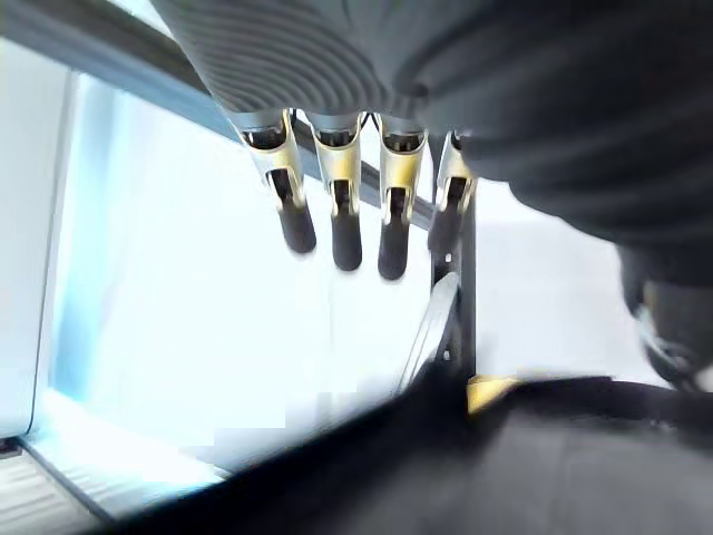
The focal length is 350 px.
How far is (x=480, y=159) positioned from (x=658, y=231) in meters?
0.04

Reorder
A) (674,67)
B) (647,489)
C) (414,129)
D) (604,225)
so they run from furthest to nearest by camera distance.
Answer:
(647,489) → (414,129) → (604,225) → (674,67)

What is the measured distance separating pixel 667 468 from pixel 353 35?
292 mm

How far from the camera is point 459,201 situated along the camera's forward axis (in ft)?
0.44

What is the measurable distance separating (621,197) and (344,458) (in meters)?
0.18

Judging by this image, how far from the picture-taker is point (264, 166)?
11.8 cm

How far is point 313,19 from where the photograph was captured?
61 millimetres

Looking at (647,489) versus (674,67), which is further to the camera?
(647,489)

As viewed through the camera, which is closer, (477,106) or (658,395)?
(477,106)

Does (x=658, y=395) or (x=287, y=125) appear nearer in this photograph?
(x=287, y=125)

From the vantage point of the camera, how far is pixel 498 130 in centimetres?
7.1

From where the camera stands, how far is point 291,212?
0.491 ft

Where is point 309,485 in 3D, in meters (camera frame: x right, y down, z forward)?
(-0.026, 0.094, 0.166)

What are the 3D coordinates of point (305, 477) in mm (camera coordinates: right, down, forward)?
(-28, 92, 169)

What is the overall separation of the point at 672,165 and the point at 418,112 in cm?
4.9

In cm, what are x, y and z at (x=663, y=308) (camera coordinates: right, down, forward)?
(11.0, 0.8, 12.8)

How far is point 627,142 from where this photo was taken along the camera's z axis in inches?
2.43

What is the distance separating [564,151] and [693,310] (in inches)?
3.91

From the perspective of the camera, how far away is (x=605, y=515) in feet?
0.68

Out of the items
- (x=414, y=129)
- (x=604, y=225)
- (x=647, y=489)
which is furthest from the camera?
(x=647, y=489)

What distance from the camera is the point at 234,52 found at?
0.07 meters

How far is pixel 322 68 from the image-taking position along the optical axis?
0.236 ft

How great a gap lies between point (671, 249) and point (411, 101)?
69 millimetres
